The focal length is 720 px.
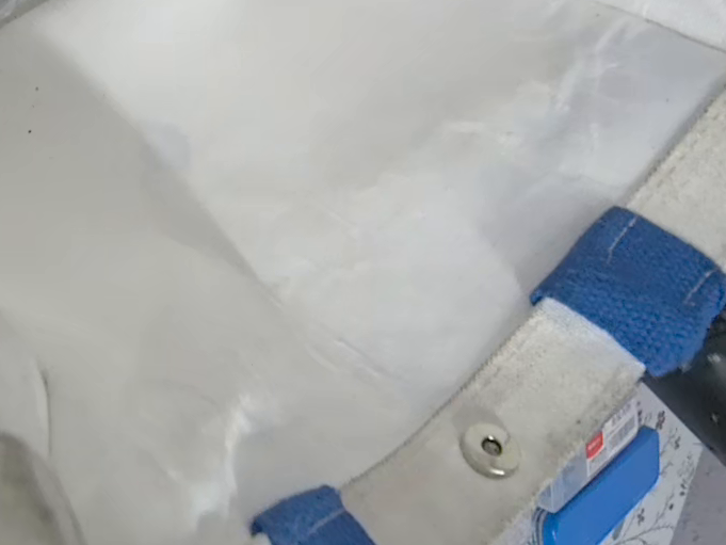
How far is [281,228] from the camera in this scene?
0.23 m

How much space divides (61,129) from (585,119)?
0.575 ft

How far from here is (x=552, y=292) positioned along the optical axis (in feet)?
0.69

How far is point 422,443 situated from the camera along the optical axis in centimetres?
17.9

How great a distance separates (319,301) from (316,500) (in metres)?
0.07

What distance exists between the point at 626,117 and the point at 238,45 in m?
0.13

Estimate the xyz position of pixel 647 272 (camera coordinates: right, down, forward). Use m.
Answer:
(0.064, -0.001, 0.214)

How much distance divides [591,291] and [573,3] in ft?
0.45

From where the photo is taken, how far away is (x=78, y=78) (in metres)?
0.26

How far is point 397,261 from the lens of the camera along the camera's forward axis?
0.714 feet

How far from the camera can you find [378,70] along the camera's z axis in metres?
0.28

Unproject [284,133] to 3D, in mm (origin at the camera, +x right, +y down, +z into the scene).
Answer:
(-28, -47, 263)

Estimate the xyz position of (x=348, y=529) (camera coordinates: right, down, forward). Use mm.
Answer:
(-5, 47, 152)

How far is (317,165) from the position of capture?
0.25 meters

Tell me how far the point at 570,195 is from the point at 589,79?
2.27 inches

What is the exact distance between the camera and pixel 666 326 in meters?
0.21

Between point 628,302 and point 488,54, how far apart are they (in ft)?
0.35

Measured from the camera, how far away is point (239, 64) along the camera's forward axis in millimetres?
285
